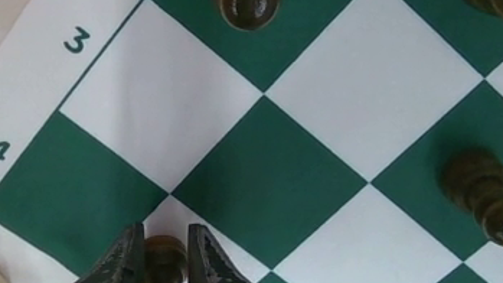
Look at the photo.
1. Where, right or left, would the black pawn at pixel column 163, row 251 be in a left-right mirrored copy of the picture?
right
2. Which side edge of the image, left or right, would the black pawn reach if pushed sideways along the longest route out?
right
